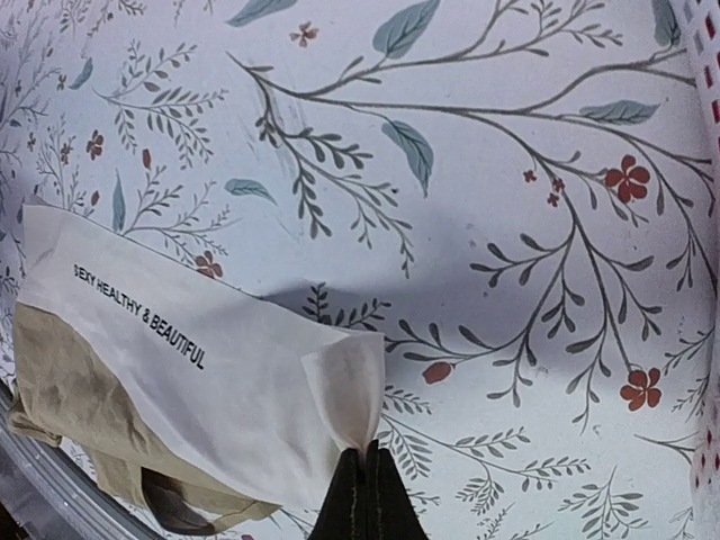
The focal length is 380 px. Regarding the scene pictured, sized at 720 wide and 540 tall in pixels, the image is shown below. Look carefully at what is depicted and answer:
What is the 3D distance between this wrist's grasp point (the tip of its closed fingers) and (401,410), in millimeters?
48

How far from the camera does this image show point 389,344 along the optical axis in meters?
0.14

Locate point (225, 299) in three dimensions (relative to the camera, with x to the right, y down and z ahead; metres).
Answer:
(-0.056, 0.013, 0.152)

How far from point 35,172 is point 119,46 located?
116mm

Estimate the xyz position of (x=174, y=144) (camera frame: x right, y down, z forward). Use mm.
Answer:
(-82, -54, 150)

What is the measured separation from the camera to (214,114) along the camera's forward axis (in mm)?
141

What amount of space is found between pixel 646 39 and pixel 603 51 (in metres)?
0.02

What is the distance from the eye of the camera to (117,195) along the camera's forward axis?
166 mm

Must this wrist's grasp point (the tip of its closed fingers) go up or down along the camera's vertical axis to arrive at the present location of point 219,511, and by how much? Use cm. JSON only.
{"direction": "down", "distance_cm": 8.7}

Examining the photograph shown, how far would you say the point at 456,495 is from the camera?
13.9 centimetres

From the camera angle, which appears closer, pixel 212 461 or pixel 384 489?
pixel 384 489

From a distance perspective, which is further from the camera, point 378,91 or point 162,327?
point 162,327

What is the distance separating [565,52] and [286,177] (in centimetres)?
10.8

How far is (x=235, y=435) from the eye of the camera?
0.13 m

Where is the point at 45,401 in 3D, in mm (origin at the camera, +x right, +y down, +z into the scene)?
(-197, 83, 172)

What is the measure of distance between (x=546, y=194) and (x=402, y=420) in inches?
3.83

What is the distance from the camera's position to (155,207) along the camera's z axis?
0.16 metres

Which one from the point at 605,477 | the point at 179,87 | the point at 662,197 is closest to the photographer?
the point at 662,197

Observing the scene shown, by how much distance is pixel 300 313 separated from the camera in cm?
14.4

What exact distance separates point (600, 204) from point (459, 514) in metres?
0.14

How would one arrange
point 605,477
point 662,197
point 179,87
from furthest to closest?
point 179,87 → point 605,477 → point 662,197

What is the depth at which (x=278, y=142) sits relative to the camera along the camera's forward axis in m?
0.14

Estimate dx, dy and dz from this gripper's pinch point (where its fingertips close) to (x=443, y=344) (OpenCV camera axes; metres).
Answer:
(0.027, -0.025, 0.037)

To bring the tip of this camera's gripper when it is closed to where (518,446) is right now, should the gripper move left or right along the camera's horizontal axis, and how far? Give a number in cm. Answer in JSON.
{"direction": "right", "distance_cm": 5.8}

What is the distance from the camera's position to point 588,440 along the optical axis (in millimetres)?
119

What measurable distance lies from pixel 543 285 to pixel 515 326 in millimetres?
17

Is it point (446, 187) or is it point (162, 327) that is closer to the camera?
point (446, 187)
